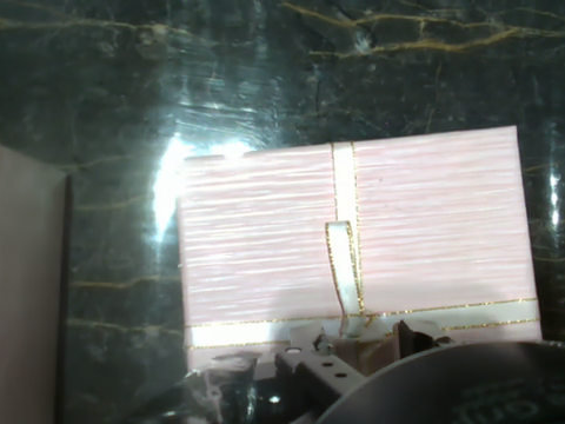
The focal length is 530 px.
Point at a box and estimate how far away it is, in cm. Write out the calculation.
Position in the image: (429, 187)
Edge pixels: (182, 260), (528, 232)
Apparent span = √((528 - 182)² + (260 - 232)²) = 347 px
Real span ≈ 15.0 cm
Depth = focal length · real span / apparent span = 530 · 15.0 / 347 = 22.9 cm
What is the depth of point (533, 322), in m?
0.23
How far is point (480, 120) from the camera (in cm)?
26.5
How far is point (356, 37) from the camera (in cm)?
26.7
